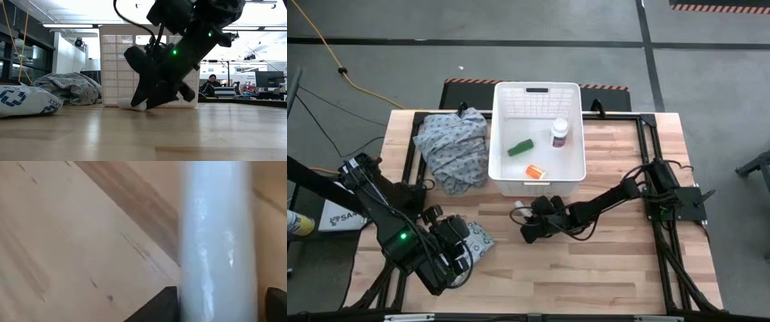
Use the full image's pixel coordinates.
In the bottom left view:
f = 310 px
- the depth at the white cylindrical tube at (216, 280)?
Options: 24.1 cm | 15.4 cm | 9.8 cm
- 9.8 cm
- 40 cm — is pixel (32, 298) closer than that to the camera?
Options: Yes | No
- Yes
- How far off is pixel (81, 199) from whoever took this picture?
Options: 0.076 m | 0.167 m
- 0.167 m
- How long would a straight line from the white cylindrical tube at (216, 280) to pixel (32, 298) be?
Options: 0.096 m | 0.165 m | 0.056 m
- 0.096 m
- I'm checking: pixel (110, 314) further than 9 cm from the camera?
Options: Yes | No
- Yes
